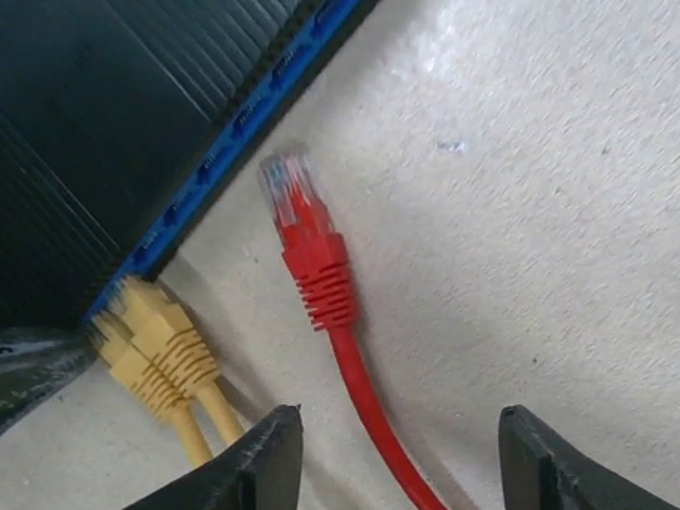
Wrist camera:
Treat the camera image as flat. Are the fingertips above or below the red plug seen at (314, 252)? In the camera image, the fingertips are below the red plug seen at (314, 252).
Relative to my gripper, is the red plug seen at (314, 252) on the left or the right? Left, no doubt.
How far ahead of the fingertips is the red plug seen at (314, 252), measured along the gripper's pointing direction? 4.2 centimetres forward.
